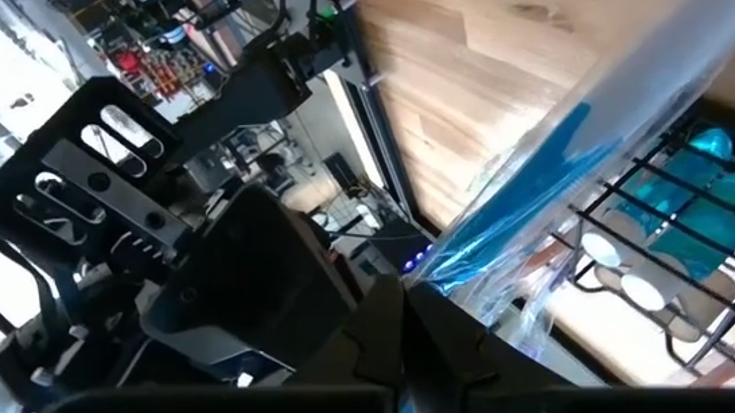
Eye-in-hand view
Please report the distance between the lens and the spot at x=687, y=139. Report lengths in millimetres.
approximately 230 millimetres
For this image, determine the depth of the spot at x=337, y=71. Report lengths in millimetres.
approximately 624 millimetres
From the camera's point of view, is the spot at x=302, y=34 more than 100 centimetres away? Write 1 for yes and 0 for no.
0
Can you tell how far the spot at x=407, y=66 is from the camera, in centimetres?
approximately 50.5 centimetres
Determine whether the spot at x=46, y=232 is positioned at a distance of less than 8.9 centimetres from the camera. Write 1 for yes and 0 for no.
0
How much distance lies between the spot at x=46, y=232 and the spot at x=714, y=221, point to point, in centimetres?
approximately 27.5 centimetres
